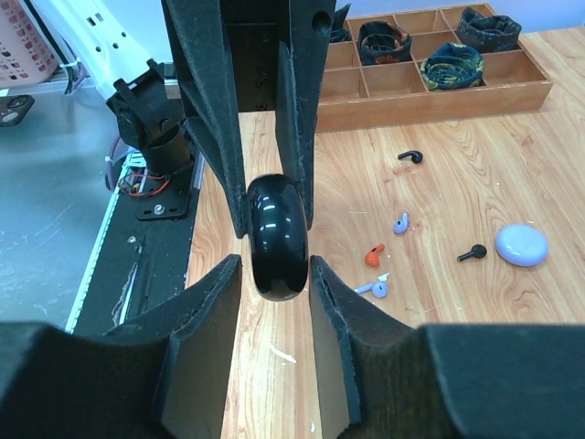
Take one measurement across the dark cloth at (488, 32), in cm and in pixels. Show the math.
Actual size ≈ 9.2 cm
Opposite edges: (458, 26), (518, 39)
Apparent size = √((518 − 458)² + (39 − 26)²) = 61 px
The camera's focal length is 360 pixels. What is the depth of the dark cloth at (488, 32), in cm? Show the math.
Distance from the camera = focal length × actual size / apparent size = 360 × 9.2 / 61 = 54.3 cm
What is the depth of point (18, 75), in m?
0.690
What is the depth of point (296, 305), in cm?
38.2
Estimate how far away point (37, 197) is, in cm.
51.9
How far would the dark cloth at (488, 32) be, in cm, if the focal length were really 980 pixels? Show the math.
Distance from the camera = focal length × actual size / apparent size = 980 × 9.2 / 61 = 147.8 cm
